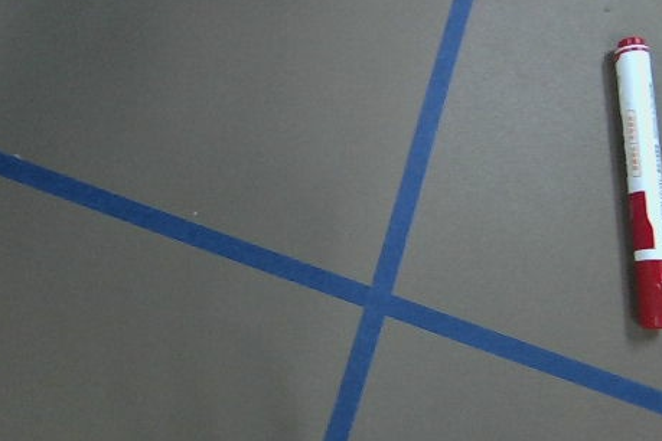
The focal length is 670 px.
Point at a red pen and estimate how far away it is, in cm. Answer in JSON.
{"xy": [632, 55], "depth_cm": 31.7}
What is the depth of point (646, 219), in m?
0.302
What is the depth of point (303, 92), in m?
0.310
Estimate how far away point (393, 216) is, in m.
0.301
